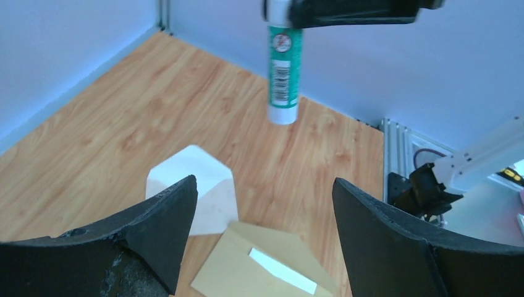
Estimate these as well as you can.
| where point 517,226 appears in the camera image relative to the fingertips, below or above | below |
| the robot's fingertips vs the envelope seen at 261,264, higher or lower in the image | higher |
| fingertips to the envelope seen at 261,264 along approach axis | 57 millimetres |
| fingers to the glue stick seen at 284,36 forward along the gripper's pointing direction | 54 millimetres |
